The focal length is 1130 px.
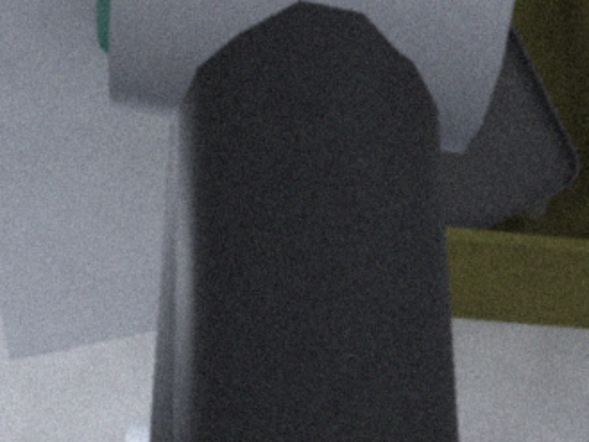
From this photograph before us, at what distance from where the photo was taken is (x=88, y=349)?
832 millimetres

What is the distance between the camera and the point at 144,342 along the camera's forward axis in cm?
84.1

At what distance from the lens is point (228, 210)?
0.236 meters

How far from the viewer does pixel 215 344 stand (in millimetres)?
229

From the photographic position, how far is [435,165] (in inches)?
9.92

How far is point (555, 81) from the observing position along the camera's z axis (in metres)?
1.018

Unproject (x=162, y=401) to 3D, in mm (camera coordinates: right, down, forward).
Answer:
(-53, 72, 452)

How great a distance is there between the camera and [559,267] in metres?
0.808

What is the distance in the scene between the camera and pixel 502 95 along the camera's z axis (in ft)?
2.893

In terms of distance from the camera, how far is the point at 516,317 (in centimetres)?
87.9
